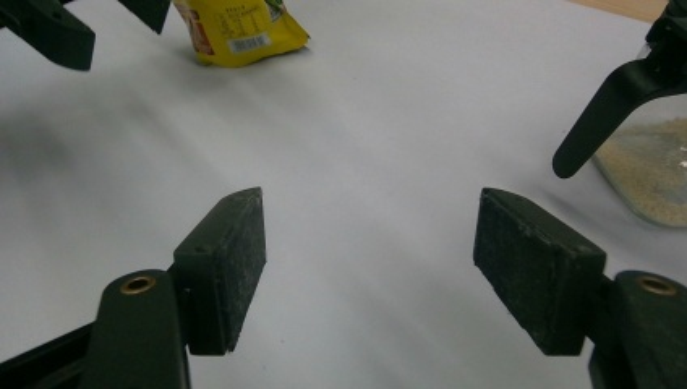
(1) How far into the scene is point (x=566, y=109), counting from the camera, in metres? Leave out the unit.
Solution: 0.229
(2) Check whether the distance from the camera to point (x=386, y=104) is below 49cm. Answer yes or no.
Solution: yes
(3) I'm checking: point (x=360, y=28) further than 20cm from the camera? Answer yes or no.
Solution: yes
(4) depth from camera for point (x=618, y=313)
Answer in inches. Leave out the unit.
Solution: 2.4
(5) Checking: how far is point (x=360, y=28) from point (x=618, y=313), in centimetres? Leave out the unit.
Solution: 30.6
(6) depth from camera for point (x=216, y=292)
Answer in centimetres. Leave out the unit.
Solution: 6.7
